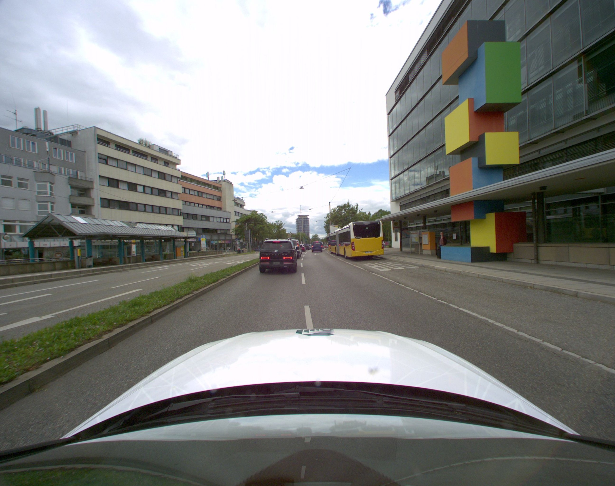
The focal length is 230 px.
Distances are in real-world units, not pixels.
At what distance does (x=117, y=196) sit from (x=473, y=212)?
5385 cm

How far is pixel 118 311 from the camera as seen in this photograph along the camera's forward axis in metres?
4.68

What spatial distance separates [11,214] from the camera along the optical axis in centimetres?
3076

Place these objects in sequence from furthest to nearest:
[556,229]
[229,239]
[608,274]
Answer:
1. [229,239]
2. [556,229]
3. [608,274]

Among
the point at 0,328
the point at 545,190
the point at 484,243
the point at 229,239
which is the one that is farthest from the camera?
the point at 229,239

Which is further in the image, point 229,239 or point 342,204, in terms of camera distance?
point 229,239

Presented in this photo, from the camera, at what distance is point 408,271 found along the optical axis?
11.0 m

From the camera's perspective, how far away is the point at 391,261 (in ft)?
52.7

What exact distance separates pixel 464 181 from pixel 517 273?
6459 mm

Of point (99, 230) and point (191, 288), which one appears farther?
point (99, 230)

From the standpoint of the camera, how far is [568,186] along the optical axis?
9.46 metres

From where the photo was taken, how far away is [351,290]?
291 inches

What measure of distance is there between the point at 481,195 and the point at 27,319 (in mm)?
16077

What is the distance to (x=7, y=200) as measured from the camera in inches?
1203

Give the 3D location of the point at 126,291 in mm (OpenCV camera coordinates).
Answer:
(-6535, 1735, 8100)

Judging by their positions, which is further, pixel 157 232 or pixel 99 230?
pixel 157 232

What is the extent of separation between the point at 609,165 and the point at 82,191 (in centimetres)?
5824

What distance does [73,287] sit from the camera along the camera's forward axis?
987cm

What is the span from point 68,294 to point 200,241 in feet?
208

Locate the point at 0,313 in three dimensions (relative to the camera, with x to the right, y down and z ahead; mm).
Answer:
(-8065, 1826, 5962)

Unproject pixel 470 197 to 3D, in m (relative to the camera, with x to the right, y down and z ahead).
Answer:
(7.81, -2.16, 11.35)

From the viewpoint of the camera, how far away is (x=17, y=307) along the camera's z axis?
6606 mm

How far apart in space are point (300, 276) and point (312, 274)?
698 millimetres
